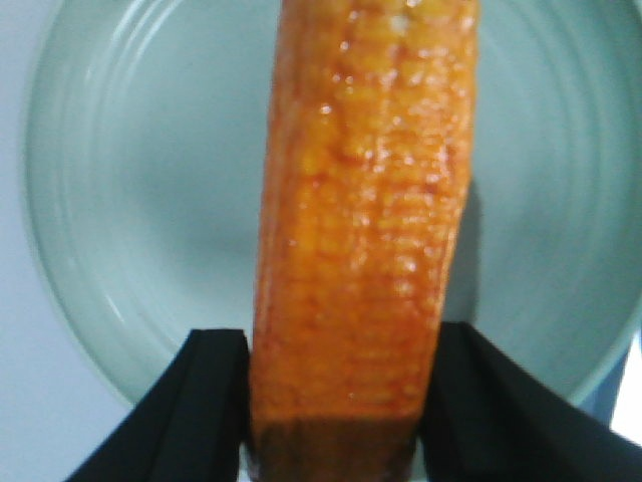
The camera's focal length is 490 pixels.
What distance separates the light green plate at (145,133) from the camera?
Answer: Depth: 0.179 m.
